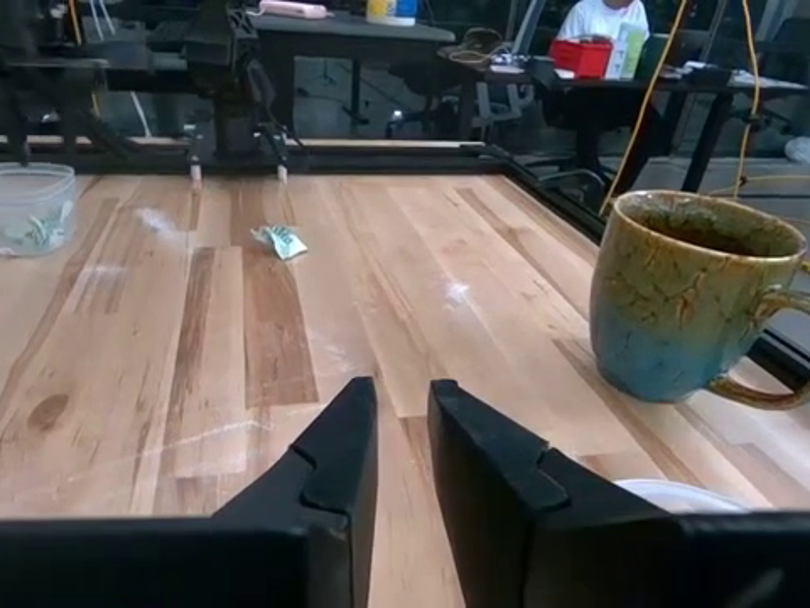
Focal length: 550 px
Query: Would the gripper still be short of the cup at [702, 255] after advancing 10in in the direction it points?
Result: no
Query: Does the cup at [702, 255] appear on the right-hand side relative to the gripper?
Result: yes
